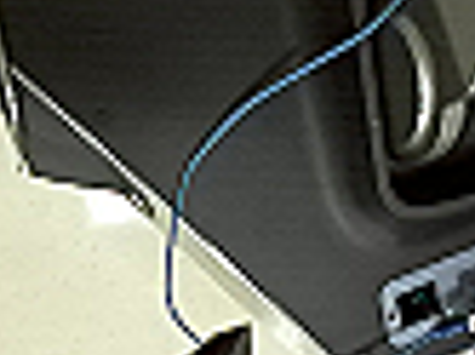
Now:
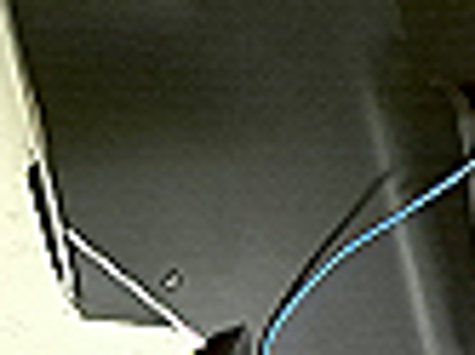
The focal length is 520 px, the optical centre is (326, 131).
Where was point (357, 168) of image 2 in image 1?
[268, 37]
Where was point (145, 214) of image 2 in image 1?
[80, 60]
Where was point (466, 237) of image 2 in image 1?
[357, 95]
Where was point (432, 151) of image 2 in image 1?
[331, 23]
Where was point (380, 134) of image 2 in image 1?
[289, 9]
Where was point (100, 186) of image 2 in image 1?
[39, 32]
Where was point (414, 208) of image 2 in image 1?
[317, 73]
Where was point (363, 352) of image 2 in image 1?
[270, 191]
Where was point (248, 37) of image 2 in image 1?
out of view
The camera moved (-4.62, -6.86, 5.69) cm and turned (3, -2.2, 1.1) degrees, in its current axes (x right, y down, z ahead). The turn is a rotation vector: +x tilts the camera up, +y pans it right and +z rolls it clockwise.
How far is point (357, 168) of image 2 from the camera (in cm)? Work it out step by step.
Match in image 1: (268, 37)
Lens distortion: small
Corrected for the turn = (268, 37) rotated by (-3, 2.2, -1.1) degrees = (287, 66)
Disparity in y = 66 − 168 = -102 px
Pixels from centre = 66 − 131 = -65 px
Depth = (focal length × move down − pixels from centre × move ahead) ÷ disparity = (520 × (-6.86) − (-65) × 5.69) ÷ (-102) = (-3567.2 − (-369.85)) ÷ (-102) = -3197.35 ÷ (-102) = 31.3 cm
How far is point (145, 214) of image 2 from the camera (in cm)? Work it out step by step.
Match in image 1: (80, 60)
Lens distortion: small
Corrected for the turn = (80, 60) rotated by (-3, 2.2, -1.1) degrees = (104, 93)
Disparity in y = 93 − 214 = -121 px
Pixels from centre = 93 − 131 = -38 px
Depth = (focal length × move down − pixels from centre × move ahead) ÷ disparity = (520 × (-6.86) − (-38) × 5.69) ÷ (-121) = (-3567.2 − (-216.22)) ÷ (-121) = -3350.98 ÷ (-121) = 27.7 cm
